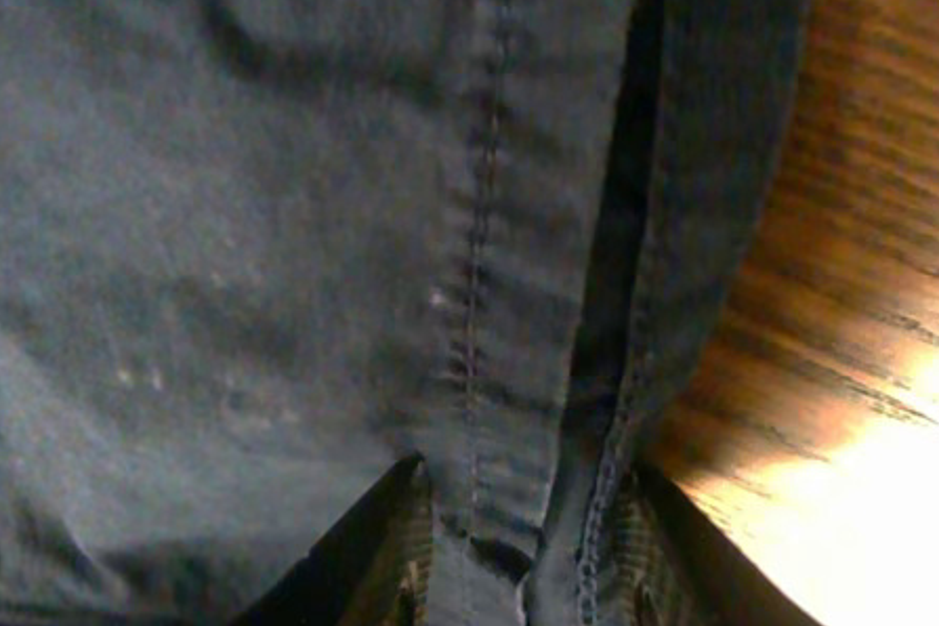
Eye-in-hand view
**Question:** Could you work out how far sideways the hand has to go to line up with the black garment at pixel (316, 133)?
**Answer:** 2.7 centimeters left, approximately.

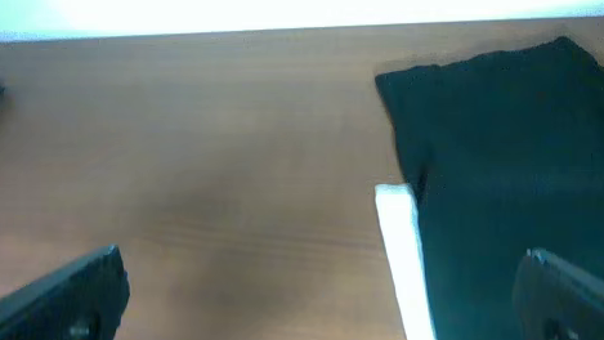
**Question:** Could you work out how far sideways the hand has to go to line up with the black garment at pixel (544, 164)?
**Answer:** 21.7 centimeters right, approximately.

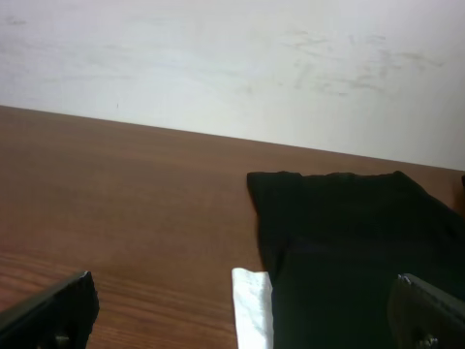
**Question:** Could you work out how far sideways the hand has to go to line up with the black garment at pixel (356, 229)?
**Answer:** 14.0 centimeters right, approximately.

